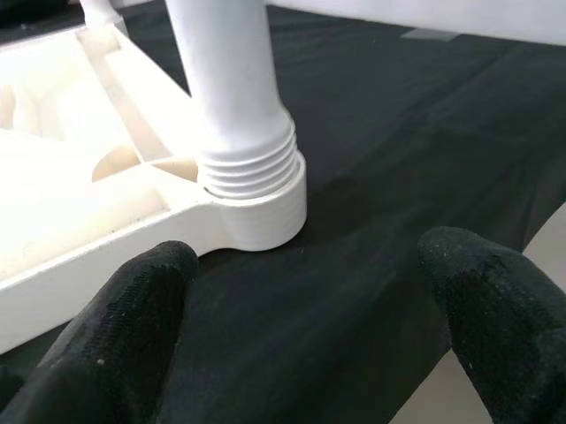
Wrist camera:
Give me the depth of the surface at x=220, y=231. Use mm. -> Approximately 201 mm
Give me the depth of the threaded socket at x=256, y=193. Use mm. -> Approximately 182 mm
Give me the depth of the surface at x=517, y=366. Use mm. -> Approximately 64 mm
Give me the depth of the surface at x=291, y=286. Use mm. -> Approximately 198 mm
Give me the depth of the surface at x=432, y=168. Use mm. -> Approximately 255 mm
